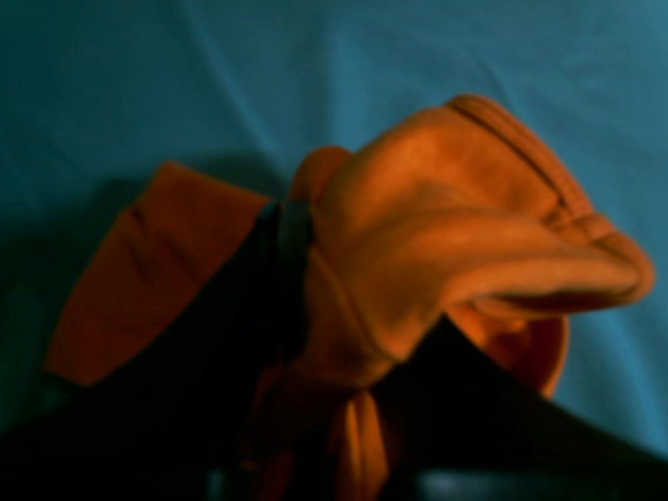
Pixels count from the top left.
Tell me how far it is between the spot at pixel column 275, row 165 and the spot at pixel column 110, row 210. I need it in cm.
My estimate is 9.4 centimeters.

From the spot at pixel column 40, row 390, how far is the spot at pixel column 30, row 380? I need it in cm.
It comes to 0.7 centimeters.

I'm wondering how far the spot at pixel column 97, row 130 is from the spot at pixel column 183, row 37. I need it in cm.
Around 7.6 centimeters, point to point.

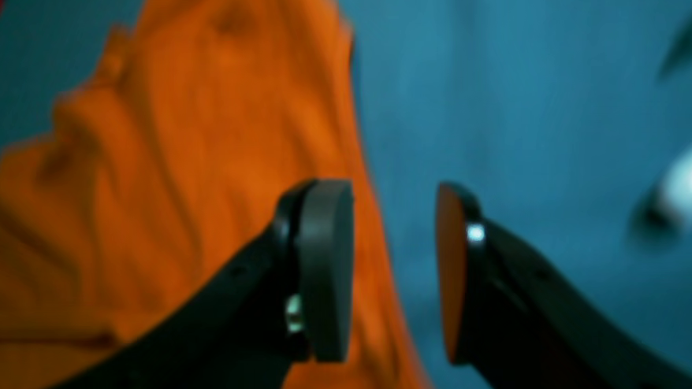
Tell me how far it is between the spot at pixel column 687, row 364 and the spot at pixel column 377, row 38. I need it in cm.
My estimate is 21.2 centimeters.

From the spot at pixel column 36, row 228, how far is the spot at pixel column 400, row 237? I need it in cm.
It comes to 32.3 centimeters.

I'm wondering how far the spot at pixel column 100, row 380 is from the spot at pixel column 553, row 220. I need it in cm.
Around 17.0 centimeters, point to point.

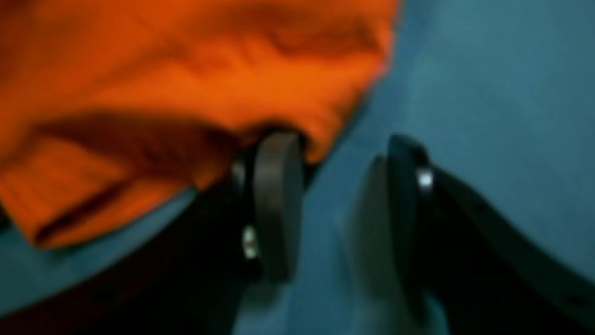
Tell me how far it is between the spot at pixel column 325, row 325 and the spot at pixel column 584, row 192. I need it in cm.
My estimate is 8.6 centimeters.

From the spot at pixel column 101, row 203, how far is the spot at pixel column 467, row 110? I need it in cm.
It comes to 13.3 centimeters.

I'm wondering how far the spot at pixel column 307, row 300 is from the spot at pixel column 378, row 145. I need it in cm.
Around 5.5 centimeters, point to point.

